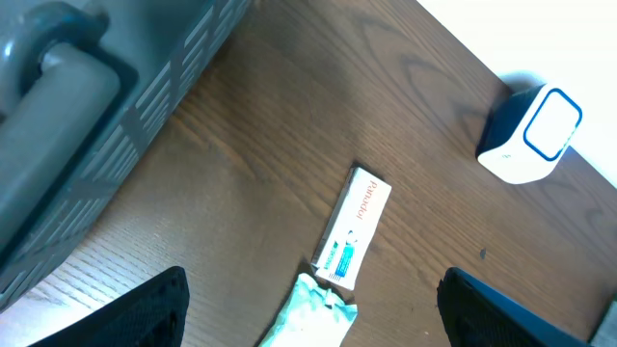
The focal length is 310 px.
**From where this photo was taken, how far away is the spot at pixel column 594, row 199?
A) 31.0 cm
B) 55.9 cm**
B) 55.9 cm

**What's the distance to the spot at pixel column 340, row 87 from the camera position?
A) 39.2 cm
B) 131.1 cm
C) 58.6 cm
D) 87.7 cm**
A) 39.2 cm

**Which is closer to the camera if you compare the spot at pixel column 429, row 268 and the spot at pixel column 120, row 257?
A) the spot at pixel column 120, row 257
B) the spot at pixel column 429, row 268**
A) the spot at pixel column 120, row 257

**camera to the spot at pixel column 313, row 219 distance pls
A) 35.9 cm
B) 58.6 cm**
A) 35.9 cm

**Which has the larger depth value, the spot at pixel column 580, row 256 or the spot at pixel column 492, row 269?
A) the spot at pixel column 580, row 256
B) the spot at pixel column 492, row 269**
A) the spot at pixel column 580, row 256

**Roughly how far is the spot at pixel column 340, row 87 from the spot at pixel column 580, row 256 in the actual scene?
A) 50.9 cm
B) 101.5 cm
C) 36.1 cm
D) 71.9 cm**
A) 50.9 cm

